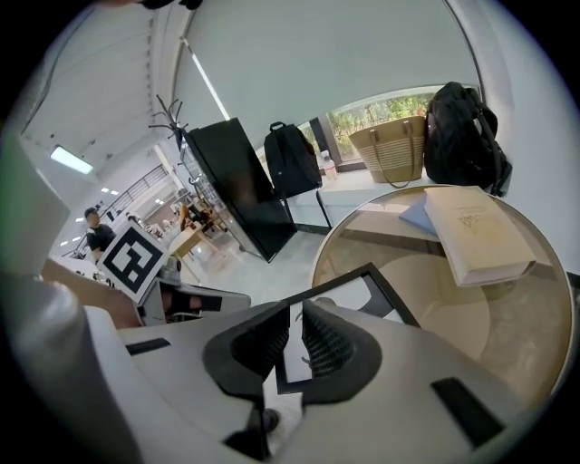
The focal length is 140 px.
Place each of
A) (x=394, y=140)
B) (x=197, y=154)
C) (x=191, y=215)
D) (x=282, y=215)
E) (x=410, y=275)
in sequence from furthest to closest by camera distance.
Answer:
(x=191, y=215) → (x=282, y=215) → (x=197, y=154) → (x=394, y=140) → (x=410, y=275)

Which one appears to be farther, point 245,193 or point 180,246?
point 180,246

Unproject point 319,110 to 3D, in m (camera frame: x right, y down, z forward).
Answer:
(0.165, -0.744, 0.655)

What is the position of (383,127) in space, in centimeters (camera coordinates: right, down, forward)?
(38.8, -44.8, 42.9)

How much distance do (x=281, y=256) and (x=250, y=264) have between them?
0.35m

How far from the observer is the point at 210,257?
1859mm

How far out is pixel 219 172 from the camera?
78.7cm

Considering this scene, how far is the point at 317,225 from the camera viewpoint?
1092mm

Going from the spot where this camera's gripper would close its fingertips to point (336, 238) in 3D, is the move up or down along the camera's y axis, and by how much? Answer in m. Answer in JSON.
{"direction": "up", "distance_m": 0.038}

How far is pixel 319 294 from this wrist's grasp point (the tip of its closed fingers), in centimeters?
15.0

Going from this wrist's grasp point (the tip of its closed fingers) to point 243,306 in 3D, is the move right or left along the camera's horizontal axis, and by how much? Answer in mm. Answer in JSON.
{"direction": "left", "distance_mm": 64}

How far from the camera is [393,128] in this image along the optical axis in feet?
1.33

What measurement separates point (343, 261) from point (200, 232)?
165.5 cm

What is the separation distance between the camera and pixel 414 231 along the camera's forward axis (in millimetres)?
247

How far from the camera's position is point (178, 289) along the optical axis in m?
0.12

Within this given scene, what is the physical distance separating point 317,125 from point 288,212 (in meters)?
0.64

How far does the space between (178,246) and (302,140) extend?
1.63 m

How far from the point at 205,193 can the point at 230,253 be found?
0.89 metres

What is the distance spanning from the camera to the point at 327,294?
22.6 cm

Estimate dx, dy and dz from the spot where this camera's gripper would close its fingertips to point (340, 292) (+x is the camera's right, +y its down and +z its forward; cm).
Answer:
(9.1, 5.0, 11.4)

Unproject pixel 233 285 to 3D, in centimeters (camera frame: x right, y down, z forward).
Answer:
(-53.7, 47.5, 115.6)

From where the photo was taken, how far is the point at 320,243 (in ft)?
3.54

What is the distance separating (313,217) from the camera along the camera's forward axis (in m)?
1.06

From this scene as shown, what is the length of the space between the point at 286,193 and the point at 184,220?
6.878ft

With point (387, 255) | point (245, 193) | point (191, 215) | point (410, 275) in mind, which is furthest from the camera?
point (191, 215)

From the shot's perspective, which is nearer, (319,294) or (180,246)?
(319,294)
